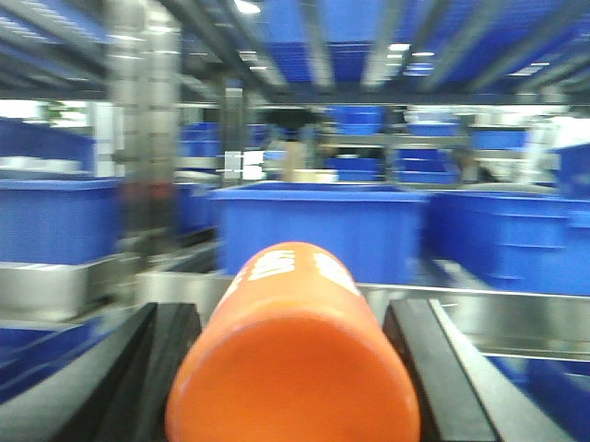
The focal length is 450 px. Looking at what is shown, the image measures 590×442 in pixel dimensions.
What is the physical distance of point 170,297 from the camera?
0.75 m

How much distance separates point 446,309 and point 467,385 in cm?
67.2

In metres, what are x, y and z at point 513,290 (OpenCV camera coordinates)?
(0.364, 0.140, 0.717)

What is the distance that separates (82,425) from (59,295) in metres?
0.80

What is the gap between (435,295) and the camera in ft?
2.27

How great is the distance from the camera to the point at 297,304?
0.272ft

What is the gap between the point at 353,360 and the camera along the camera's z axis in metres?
0.08

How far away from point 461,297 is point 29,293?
714 mm

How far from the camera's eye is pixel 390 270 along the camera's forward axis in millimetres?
730

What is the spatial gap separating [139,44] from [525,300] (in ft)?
2.51

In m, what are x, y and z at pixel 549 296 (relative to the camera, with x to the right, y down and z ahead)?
(0.399, 0.143, 0.680)

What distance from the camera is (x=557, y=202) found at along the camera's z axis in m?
0.70

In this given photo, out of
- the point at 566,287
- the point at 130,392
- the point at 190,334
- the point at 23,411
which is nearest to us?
the point at 23,411

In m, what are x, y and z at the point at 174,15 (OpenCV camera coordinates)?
(-0.204, -0.355, 0.870)

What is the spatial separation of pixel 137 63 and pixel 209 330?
81.8 centimetres

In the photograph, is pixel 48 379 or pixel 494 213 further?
pixel 494 213

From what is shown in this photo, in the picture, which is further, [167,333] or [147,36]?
[147,36]

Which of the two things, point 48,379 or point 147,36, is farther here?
point 147,36

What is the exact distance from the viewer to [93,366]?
0.09 metres

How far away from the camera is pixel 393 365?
0.263 feet

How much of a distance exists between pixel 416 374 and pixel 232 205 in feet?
2.20

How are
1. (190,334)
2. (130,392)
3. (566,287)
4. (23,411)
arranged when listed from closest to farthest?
1. (23,411)
2. (130,392)
3. (190,334)
4. (566,287)

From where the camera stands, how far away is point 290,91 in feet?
4.98
